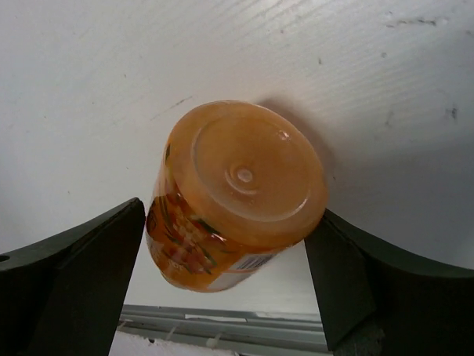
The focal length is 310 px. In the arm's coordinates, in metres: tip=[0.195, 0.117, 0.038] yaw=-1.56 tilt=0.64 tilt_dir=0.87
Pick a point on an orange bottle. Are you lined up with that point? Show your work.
Orange bottle: at (241, 194)
Spot straight below the gripper: (223, 206)
Offset right in the picture ≈ 0.024 m
Offset up in the picture ≈ 0.030 m
Picture right, in the arm's axes = (cos(yaw), sin(yaw)) = (cos(-1.56), sin(-1.56)) = (0.011, -1.000)
Picture up, in the arm's axes = (-sin(yaw), cos(yaw)) = (1.000, 0.011)
Move = offset right × picture right + offset up × picture up = 0.024 × (0.011, -1.000) + 0.030 × (1.000, 0.011) = (0.030, -0.024) m
New position = tip + move = (0.195, 0.117) + (0.030, -0.024) = (0.225, 0.093) m
Distance to move = √(0.030² + (-0.024)²) = 0.038 m
Lined up (within 0.02 m)? 0.038 ≥ 0.02, so no
